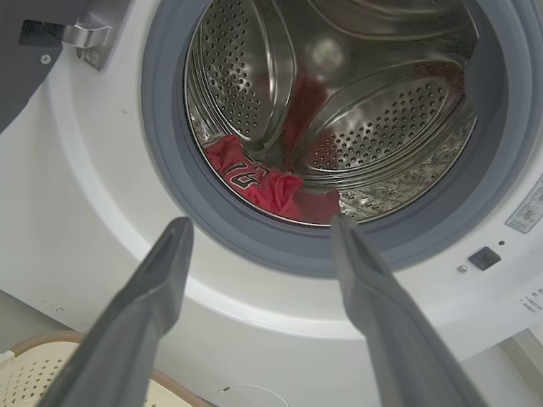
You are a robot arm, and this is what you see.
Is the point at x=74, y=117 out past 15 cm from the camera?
Yep.

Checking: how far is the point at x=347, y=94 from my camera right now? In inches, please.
26.3 in.

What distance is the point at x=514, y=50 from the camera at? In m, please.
0.258 m.

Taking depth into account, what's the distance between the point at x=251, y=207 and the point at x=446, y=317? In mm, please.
263 mm.

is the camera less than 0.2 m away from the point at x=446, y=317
Nope.

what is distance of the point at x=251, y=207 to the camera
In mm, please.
469 mm.

